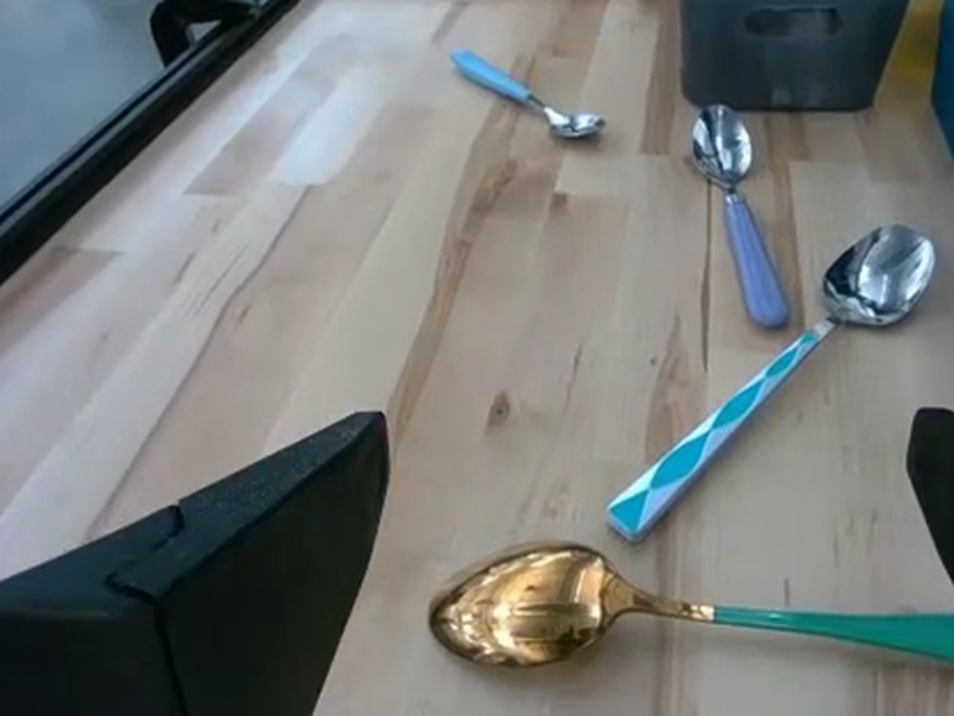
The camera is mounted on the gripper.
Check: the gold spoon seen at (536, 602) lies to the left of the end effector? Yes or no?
yes
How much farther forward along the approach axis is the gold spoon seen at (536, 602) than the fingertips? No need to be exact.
Still 4 in.
